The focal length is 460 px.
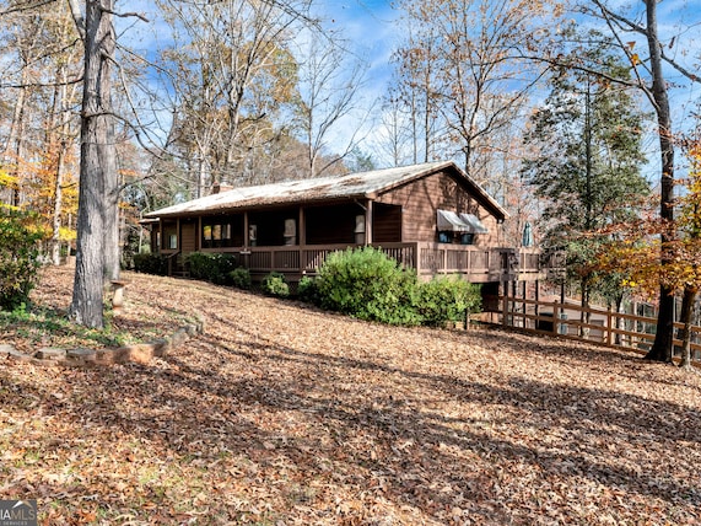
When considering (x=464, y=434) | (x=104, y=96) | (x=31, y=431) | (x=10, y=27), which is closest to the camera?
(x=31, y=431)

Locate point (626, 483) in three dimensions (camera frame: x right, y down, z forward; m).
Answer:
(2.94, 2.35, 4.85)

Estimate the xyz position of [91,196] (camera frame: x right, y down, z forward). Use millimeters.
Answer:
(-3985, -1028, 7013)

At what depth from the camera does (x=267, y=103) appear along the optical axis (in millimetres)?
31791

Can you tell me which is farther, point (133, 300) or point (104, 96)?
point (133, 300)

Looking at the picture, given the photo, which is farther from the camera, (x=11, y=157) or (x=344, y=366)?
(x=11, y=157)

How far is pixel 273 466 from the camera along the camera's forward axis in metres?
4.25

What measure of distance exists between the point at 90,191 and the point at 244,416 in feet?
14.3

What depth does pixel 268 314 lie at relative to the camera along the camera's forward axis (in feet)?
38.0

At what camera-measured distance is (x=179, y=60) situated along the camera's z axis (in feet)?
84.0

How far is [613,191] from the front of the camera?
17.6 metres

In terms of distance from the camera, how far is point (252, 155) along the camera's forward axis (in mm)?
37324

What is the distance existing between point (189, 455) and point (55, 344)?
3064 millimetres

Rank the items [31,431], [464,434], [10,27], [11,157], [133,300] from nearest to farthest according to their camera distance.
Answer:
[31,431], [464,434], [133,300], [10,27], [11,157]

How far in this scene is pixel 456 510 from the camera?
4002 mm

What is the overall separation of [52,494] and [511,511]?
3.75m

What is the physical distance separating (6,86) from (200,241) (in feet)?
49.5

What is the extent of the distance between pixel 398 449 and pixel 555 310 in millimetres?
11319

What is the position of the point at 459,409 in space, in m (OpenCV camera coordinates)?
(1.53, 2.05, 6.36)

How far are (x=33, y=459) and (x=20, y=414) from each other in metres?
0.86

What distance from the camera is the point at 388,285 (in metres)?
12.9

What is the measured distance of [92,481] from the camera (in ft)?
11.7

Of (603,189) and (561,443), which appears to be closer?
(561,443)
